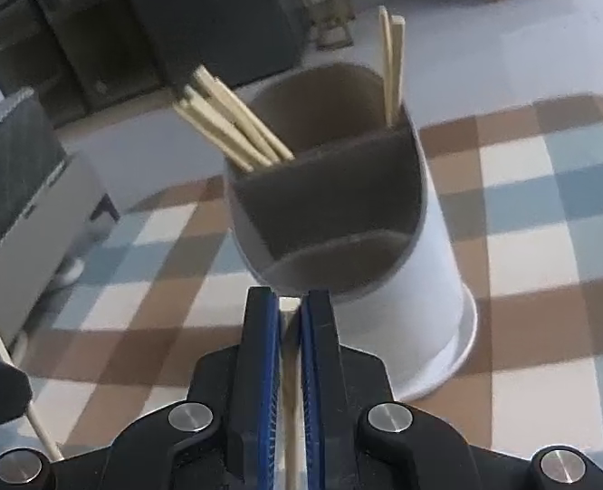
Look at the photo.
Check if the spot at pixel x=589, y=412 is closer to camera than the spot at pixel x=185, y=30. Reply YES or NO.
YES

Would the spot at pixel x=120, y=62 be farther from the viewpoint than the spot at pixel x=63, y=170? Reply YES or NO.
YES

the spot at pixel x=222, y=331 vs the spot at pixel x=44, y=62, which is further away
Use a full sentence.
Of the spot at pixel x=222, y=331 and the spot at pixel x=44, y=62, the one sitting further away is the spot at pixel x=44, y=62.

